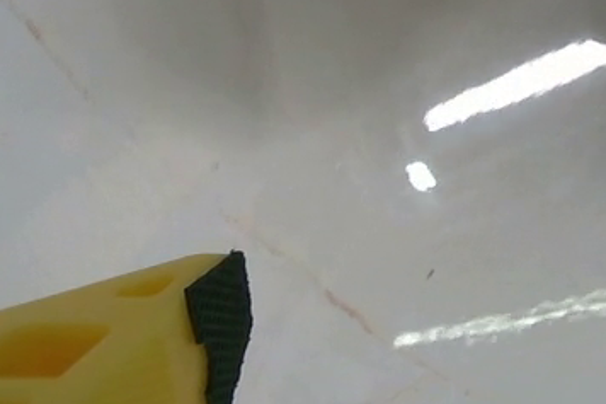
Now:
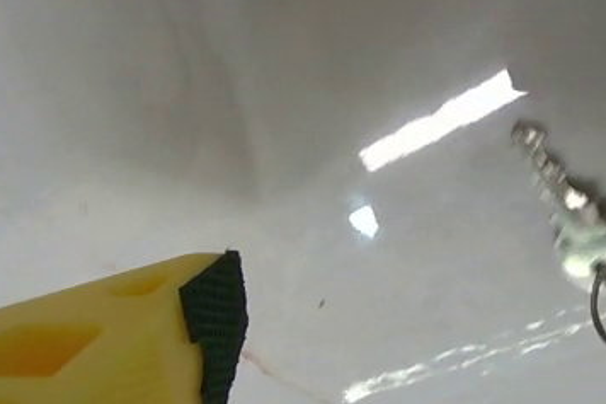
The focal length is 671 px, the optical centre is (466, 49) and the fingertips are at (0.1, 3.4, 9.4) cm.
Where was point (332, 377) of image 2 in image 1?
[424, 337]
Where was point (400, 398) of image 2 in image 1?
[489, 359]
